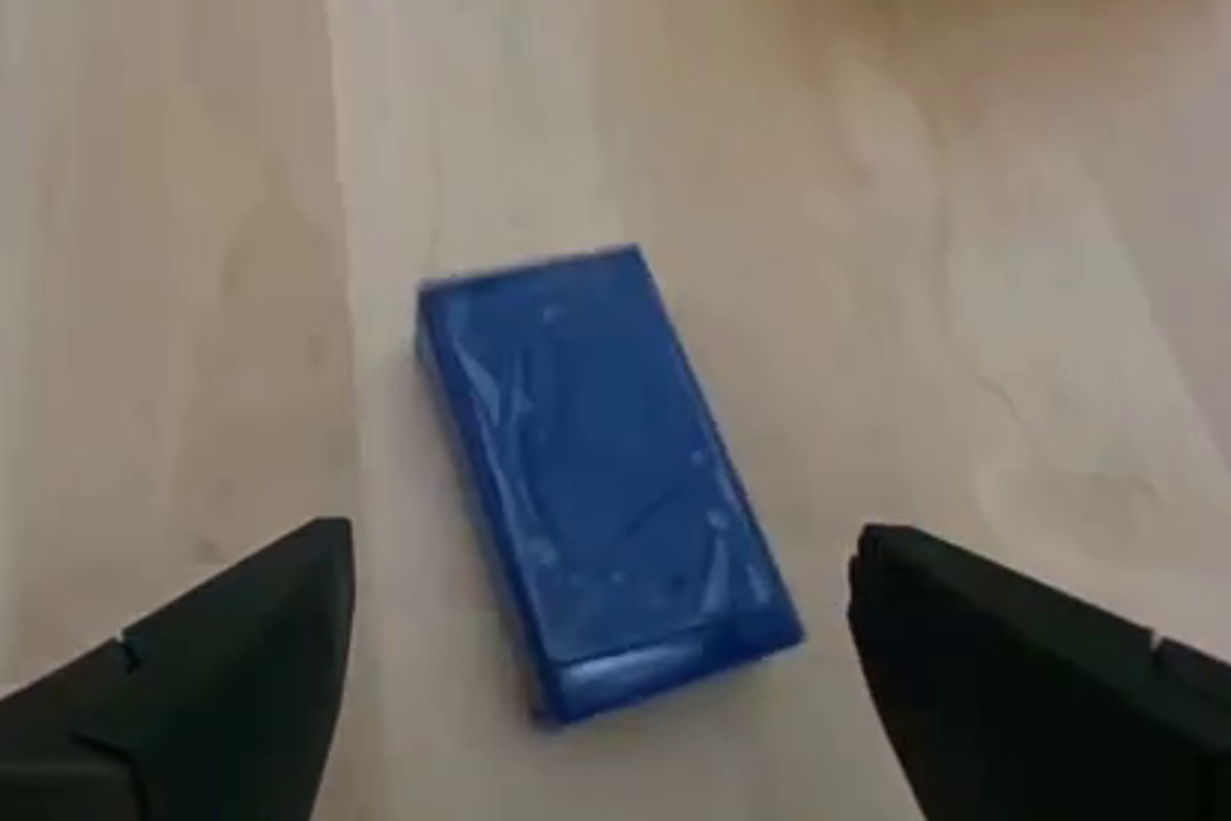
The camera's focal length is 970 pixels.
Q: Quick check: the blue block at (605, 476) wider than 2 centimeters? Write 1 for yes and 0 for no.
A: 1
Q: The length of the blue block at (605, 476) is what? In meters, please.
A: 0.062 meters end to end.
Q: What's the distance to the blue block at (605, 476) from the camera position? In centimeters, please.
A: Around 12.9 centimeters.
